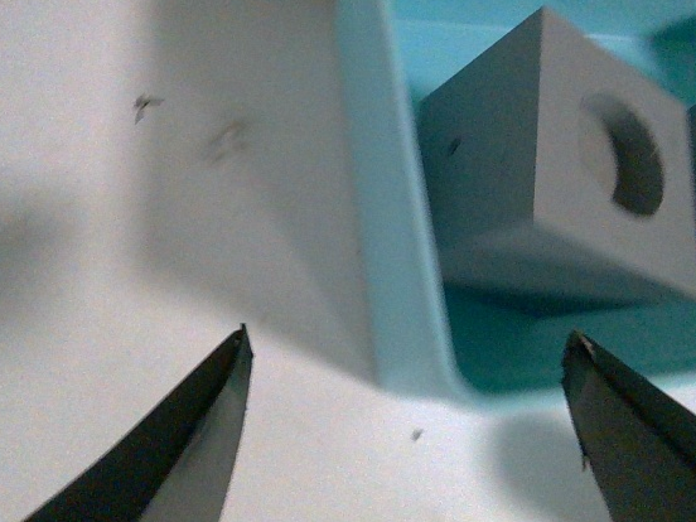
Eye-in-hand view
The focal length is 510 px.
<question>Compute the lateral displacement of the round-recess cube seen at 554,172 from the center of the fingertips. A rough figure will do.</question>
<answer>6 cm to the right.</answer>
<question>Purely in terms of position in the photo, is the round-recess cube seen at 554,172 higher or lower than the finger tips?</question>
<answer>Higher.</answer>
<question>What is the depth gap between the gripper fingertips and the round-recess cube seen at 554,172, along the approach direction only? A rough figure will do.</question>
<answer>~9 cm.</answer>
